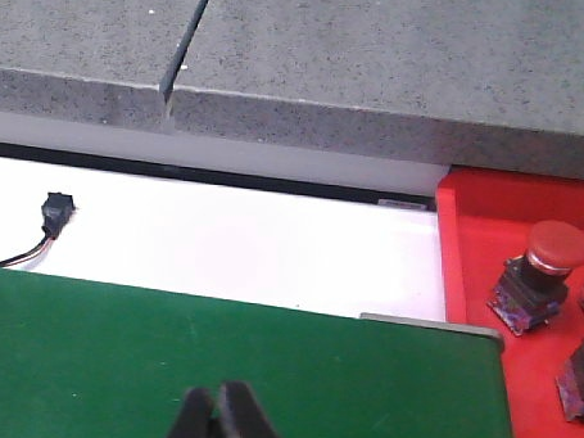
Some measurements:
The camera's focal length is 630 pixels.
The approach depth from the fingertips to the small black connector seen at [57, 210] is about 38.0 centimeters.
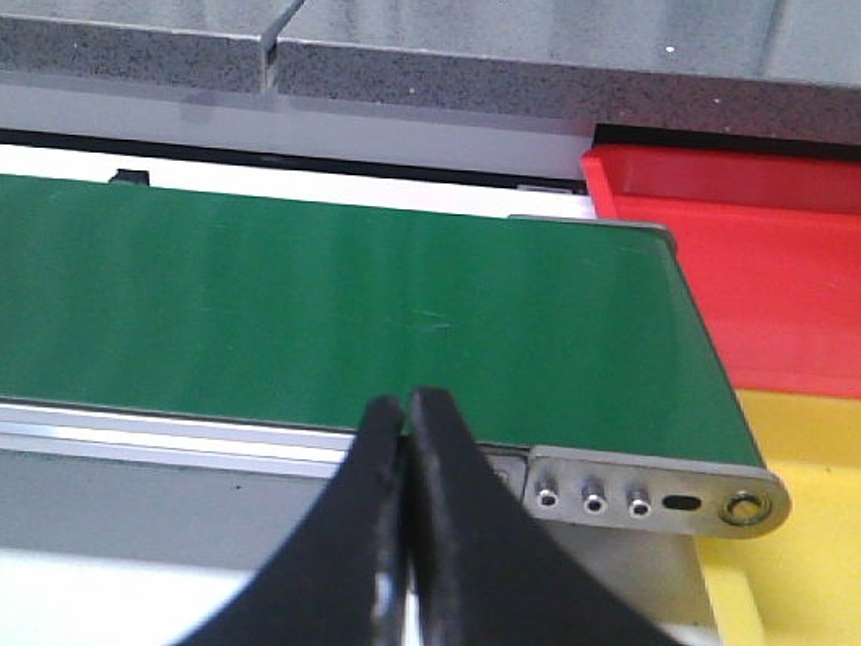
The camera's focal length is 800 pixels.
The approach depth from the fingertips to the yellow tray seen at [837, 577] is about 13.8 centimeters.
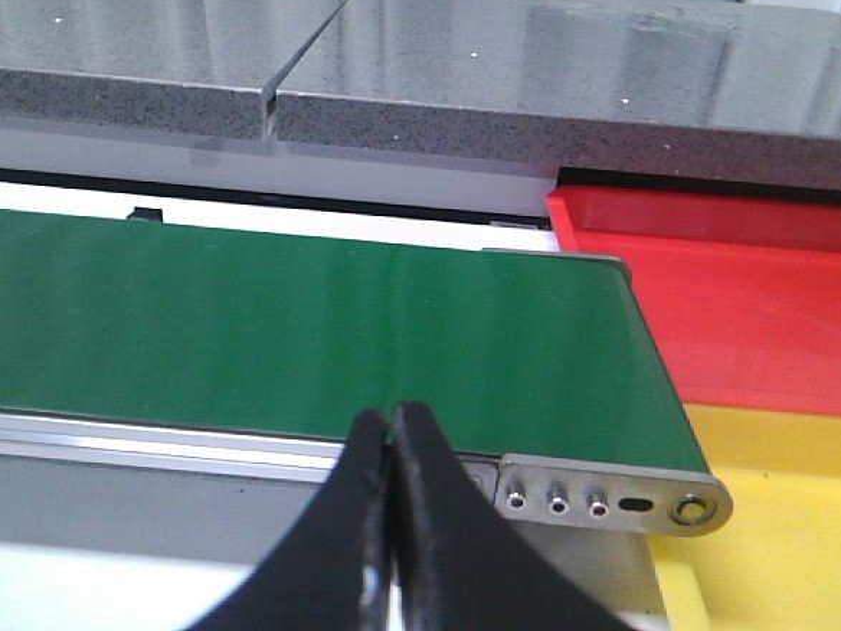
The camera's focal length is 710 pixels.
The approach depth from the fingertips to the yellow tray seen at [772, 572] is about 13.6 centimeters.
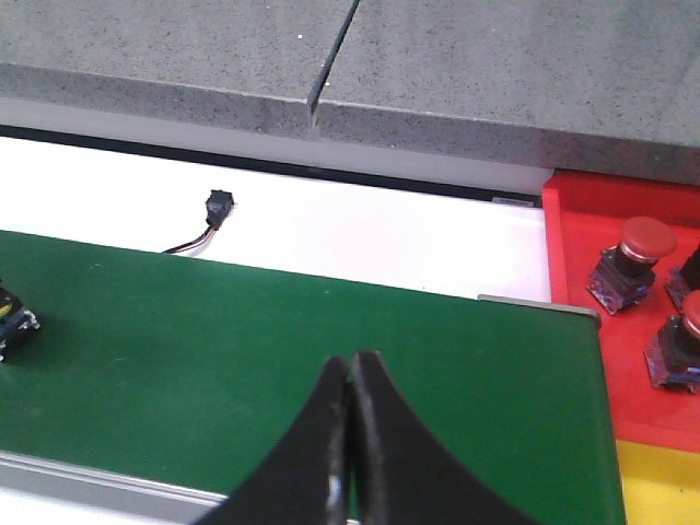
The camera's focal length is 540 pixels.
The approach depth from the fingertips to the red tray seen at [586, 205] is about 38.3 centimeters.
